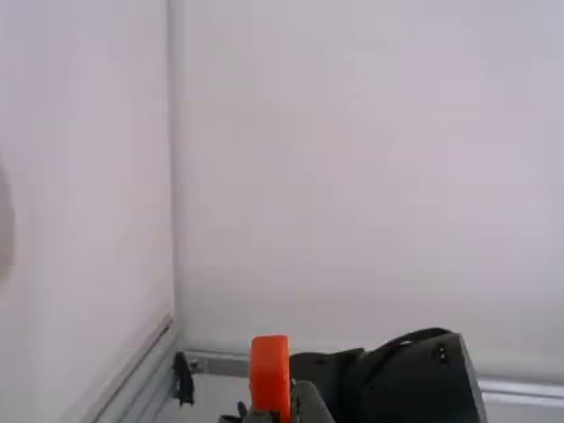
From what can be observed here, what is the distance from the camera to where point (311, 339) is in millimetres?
1006

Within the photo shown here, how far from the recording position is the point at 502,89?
87.4cm

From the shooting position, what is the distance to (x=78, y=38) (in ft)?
1.992

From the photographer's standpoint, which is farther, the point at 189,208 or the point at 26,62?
the point at 189,208

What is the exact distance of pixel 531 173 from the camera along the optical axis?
2.948 feet

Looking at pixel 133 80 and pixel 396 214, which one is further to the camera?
pixel 396 214

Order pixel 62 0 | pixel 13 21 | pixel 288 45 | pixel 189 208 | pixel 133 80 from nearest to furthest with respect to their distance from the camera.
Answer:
pixel 13 21
pixel 62 0
pixel 133 80
pixel 288 45
pixel 189 208

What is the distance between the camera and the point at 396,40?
0.876 m

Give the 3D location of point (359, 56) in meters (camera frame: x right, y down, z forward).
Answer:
(0.135, -0.271, 0.889)

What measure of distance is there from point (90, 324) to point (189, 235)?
340 mm

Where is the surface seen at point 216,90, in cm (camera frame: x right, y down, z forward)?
(-12.0, -22.0, 92.8)

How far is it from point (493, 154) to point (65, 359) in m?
0.760

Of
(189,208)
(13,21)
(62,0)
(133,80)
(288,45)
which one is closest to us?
(13,21)

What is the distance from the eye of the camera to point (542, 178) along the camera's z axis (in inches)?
35.35

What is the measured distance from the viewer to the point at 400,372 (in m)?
0.261

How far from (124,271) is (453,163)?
0.596 metres

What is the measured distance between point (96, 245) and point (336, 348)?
537mm

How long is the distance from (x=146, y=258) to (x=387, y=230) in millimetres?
441

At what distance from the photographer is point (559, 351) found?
0.960 meters

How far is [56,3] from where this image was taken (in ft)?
1.840

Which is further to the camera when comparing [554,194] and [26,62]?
[554,194]

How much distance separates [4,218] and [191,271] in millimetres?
574

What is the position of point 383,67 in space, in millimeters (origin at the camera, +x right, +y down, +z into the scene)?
(178, -251, 888)
